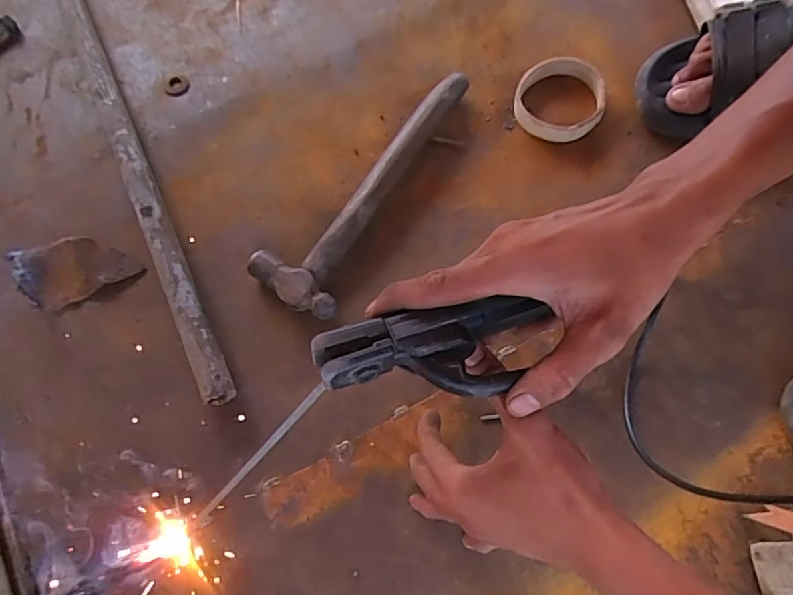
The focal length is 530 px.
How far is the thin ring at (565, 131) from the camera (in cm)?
53.2
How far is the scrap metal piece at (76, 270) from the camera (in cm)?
48.4
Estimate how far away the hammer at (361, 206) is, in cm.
50.2
